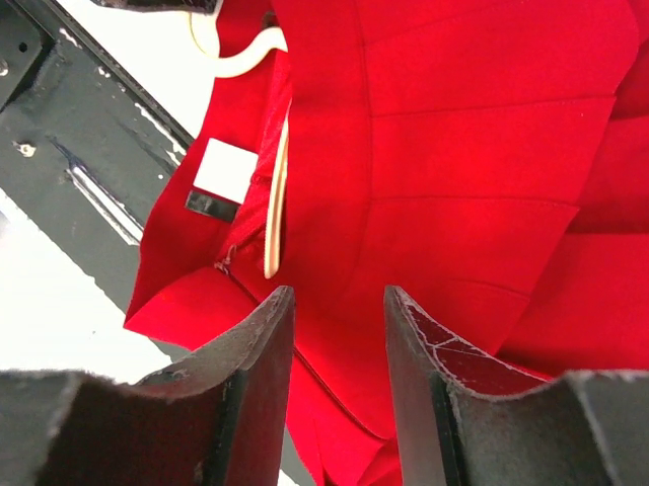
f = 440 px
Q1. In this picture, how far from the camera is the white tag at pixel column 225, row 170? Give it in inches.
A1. About 10.2 in.

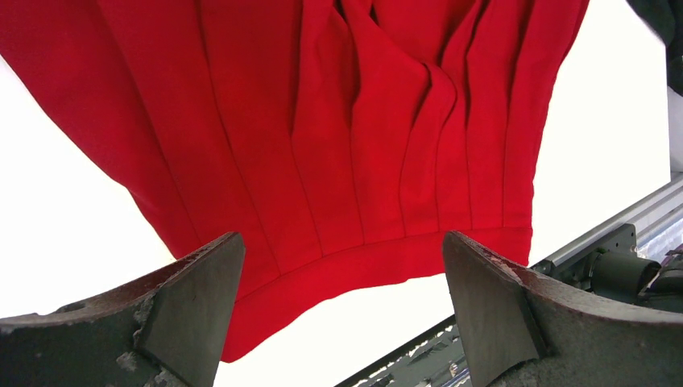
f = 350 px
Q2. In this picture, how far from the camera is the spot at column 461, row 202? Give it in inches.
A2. About 13.1 in.

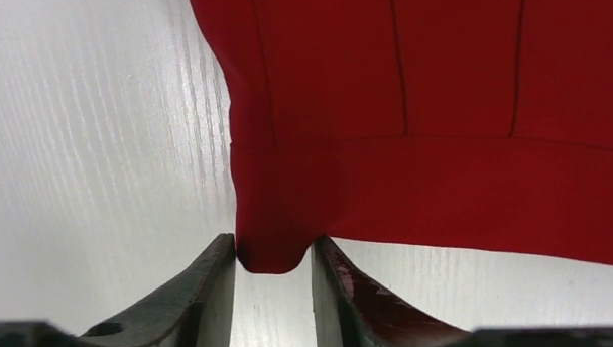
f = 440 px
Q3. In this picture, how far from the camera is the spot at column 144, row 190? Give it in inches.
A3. About 6.6 in.

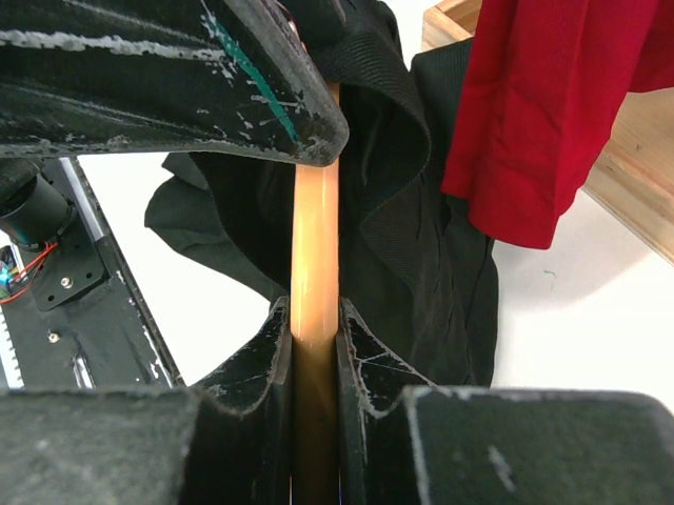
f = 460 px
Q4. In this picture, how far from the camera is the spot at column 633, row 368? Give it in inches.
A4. About 13.8 in.

